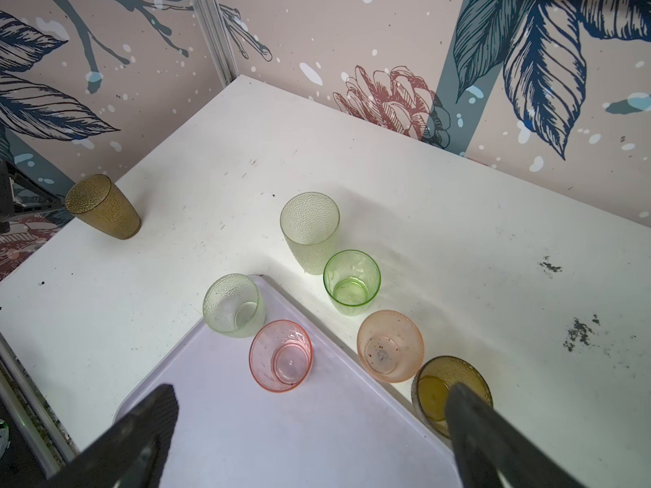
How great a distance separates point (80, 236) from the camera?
506 millimetres

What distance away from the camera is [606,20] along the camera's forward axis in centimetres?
33.9

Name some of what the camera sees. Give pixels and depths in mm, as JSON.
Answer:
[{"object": "tray", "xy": [260, 443], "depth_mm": 342}]

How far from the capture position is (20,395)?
0.39 metres

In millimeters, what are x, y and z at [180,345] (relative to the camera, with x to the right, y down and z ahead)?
(-214, 139, 395)

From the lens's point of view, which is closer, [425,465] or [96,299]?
[425,465]

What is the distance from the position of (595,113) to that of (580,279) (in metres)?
0.22

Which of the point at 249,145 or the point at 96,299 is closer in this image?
the point at 96,299

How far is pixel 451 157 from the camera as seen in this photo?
539 mm

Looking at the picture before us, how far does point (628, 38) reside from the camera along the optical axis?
34.1cm

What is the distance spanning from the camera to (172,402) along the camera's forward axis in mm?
91

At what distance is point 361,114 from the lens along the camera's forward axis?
2.037 feet

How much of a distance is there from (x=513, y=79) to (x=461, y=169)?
14.5 centimetres

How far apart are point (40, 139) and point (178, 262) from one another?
0.35 metres

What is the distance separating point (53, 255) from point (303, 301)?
19.06 inches

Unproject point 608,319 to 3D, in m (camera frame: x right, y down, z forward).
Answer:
(0.380, 0.095, 0.390)

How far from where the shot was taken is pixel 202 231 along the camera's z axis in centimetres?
49.5

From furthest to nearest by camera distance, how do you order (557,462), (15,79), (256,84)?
(256,84)
(15,79)
(557,462)
